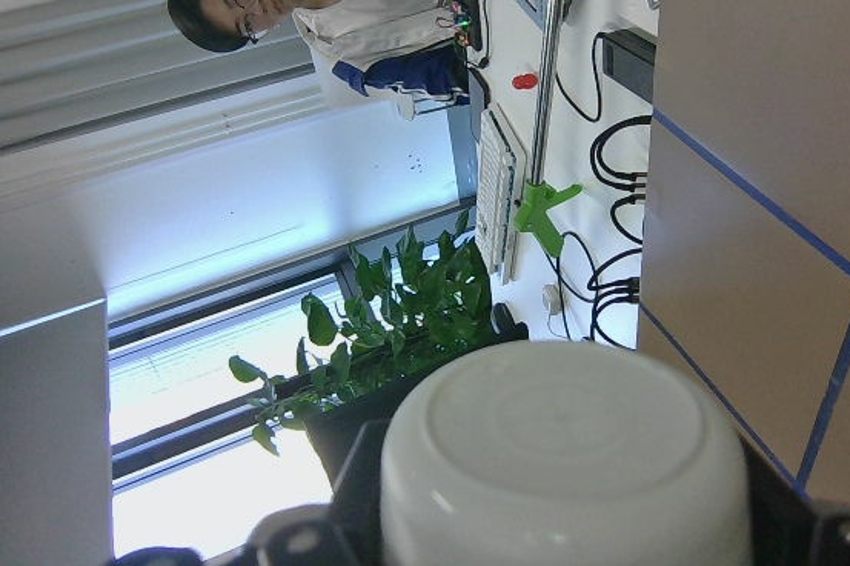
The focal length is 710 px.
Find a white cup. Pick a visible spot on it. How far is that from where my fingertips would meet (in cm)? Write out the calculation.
Where the fingertips would meet: pixel (547, 454), depth ≈ 16.0 cm
White cup: pixel (572, 454), depth ≈ 11.3 cm
Ahead = object depth - fingertip depth = 11.3 - 16.0 = -4.7 cm
Right of the fingertips ≈ 0.1 cm
Down from the fingertips ≈ -1.7 cm
Distance = √(ahead² + right² + down²) = √((-4.7)² + 0.1² + (-1.7)²) = 5.0 cm
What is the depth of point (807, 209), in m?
0.479
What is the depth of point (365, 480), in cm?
12.7
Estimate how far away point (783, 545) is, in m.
0.113
